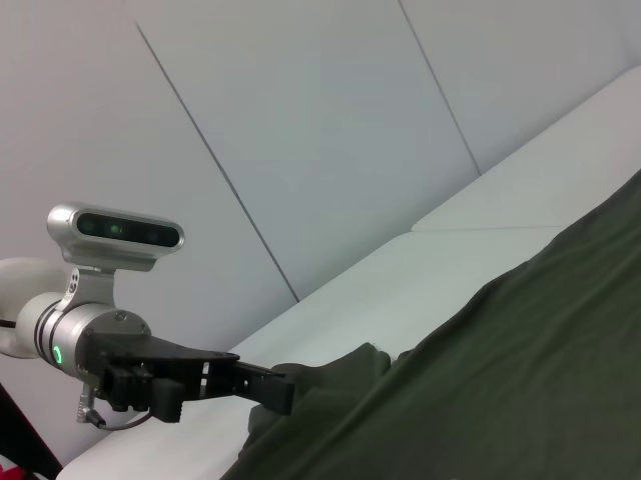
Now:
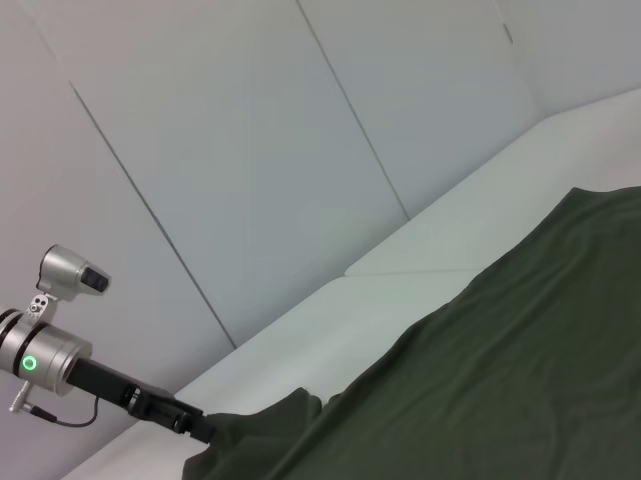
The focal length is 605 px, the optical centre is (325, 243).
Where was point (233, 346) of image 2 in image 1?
[296, 299]
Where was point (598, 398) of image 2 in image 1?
out of view
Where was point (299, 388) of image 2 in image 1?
[366, 343]
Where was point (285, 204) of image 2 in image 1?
[351, 156]
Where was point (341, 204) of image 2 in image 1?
[408, 157]
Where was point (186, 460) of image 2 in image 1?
[252, 408]
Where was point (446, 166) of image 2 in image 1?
[522, 118]
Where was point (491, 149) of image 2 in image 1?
[572, 100]
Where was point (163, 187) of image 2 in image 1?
[229, 136]
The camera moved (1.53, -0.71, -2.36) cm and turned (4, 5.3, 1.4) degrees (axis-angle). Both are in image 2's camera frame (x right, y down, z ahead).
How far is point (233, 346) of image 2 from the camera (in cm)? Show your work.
Match in image 1: (296, 299)
Lens distortion: small
Without the rotation = (296, 299) rotated by (-4, -5.3, -1.4) degrees = (241, 344)
Parallax in x = 241 − 233 = 8 px, too small to triangulate
Depth ≈ 98.6 cm
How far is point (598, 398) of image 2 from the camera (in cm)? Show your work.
Match in image 1: out of view, so can't triangulate
Depth ≈ 39.2 cm
